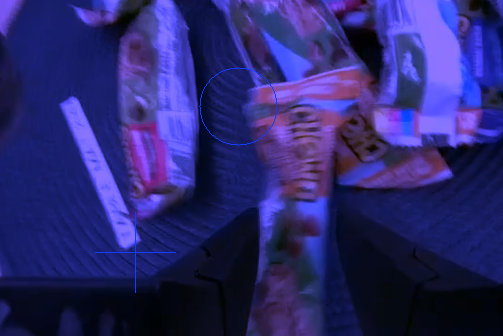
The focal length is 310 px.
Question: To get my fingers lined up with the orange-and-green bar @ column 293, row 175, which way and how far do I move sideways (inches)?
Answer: The side offset from the fingertips to the orange-and-green bar @ column 293, row 175 works out to 0.1 inches to the left.

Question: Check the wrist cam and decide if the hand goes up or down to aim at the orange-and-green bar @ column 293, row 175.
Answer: Aiming the end effector at the orange-and-green bar @ column 293, row 175 requires, in the camera image, a move up.

